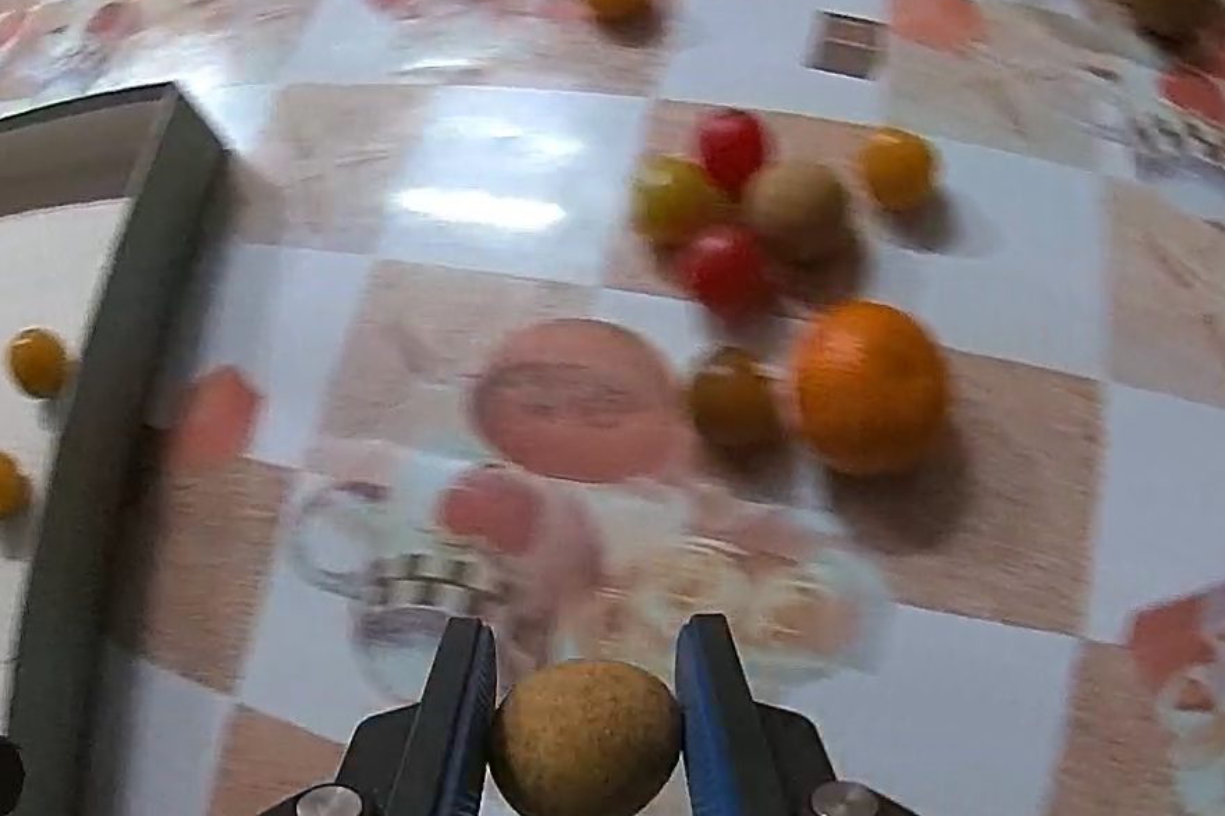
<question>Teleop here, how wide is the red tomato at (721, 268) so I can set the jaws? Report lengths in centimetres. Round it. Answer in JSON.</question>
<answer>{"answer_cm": 2}</answer>
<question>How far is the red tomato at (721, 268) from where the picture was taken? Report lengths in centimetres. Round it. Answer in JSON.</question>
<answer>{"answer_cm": 20}</answer>
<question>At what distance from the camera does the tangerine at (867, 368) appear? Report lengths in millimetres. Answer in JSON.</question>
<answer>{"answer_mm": 168}</answer>
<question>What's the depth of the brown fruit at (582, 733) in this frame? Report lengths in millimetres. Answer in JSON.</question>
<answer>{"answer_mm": 106}</answer>
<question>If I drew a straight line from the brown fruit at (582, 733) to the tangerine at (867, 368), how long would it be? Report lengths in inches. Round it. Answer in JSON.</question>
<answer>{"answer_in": 4}</answer>
